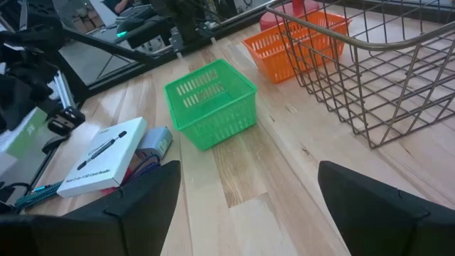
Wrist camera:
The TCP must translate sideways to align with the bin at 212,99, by 0.040 m to the left.
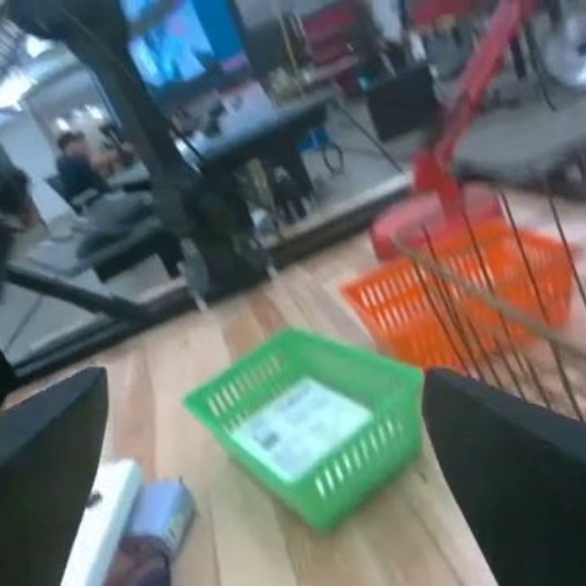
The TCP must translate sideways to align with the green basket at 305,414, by 0.054 m to the right.
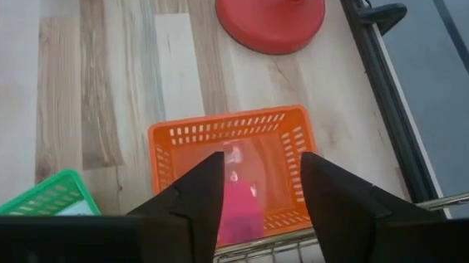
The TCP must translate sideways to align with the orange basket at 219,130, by 0.030 m to the left.
